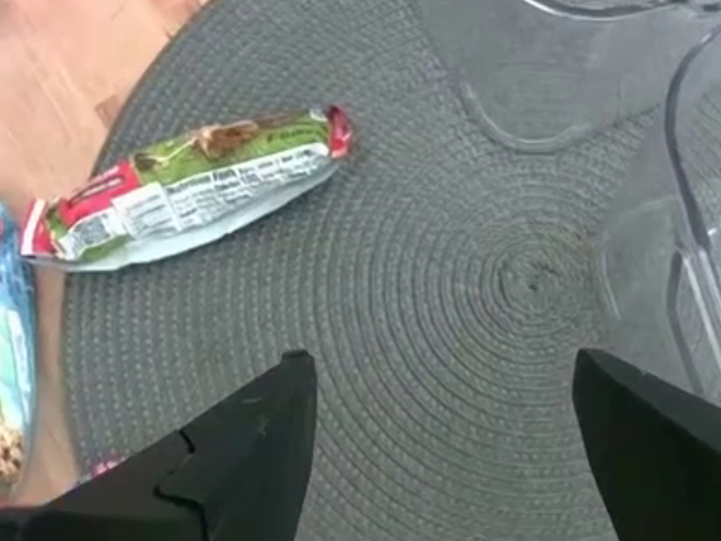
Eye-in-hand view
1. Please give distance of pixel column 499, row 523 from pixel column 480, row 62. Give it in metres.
approx. 0.185 m
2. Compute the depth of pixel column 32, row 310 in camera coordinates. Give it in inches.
approx. 9.8 in
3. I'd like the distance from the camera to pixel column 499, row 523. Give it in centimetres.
approx. 21.5 cm
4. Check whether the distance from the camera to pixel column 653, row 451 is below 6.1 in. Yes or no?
yes
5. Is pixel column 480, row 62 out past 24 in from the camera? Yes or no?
no
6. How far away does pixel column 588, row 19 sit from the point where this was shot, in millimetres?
approx. 252 mm
